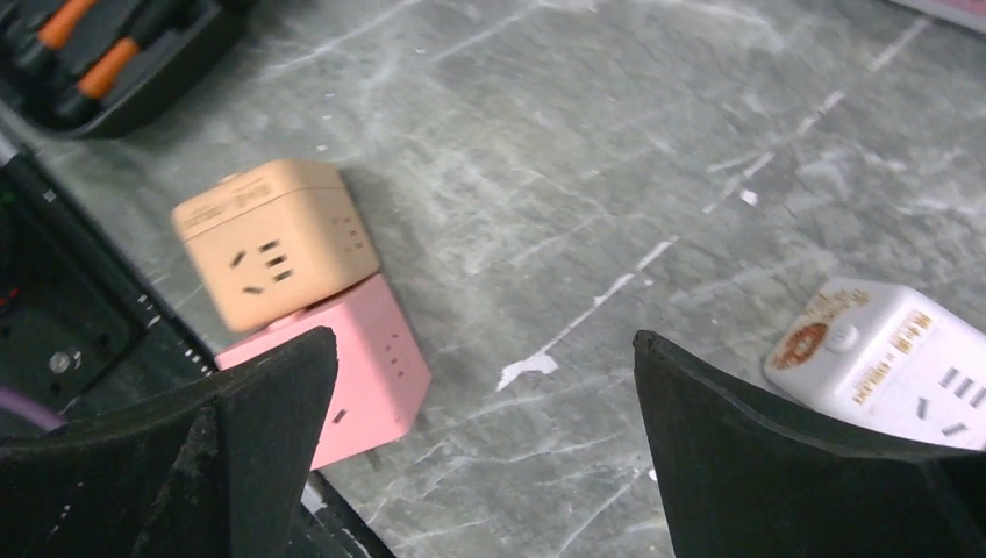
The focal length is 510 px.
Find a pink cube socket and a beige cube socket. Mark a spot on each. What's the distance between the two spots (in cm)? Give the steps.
Pink cube socket: at (385, 377), depth ≈ 19.6 cm
Beige cube socket: at (272, 233), depth ≈ 19.7 cm
Offset in the image plane ≈ 7.2 cm
Depth offset = 19.7 − 19.6 = 0.1 cm
Straight-line distance = √(offset in the image plane² + depth offset²) = √(7.2² + 0.1²) = 7.2 cm
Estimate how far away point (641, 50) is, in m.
0.235
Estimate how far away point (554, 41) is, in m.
0.238
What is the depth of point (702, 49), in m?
0.232
